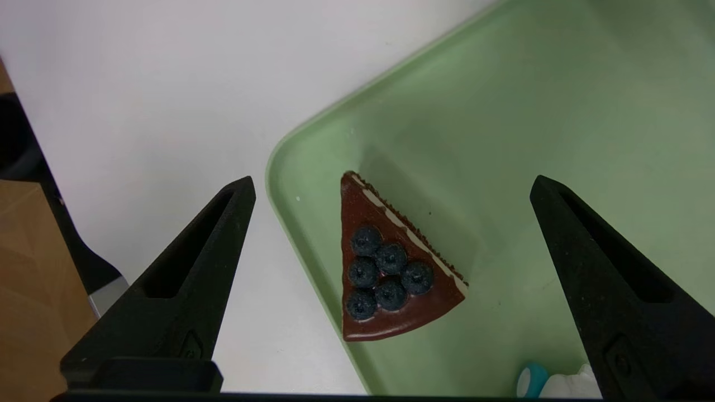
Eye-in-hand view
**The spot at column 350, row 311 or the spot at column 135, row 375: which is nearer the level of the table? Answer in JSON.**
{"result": "spot at column 350, row 311"}

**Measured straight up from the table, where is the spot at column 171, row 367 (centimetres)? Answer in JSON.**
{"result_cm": 18.6}

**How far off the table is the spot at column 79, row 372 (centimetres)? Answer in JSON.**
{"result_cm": 18.8}

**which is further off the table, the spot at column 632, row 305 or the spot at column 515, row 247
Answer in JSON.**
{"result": "spot at column 632, row 305"}

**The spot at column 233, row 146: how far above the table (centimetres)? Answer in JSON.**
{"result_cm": 0.0}

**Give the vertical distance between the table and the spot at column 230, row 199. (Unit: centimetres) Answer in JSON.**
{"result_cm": 14.2}

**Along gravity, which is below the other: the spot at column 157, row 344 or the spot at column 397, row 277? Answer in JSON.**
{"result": "spot at column 397, row 277"}

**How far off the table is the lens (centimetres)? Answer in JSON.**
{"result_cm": 23.6}

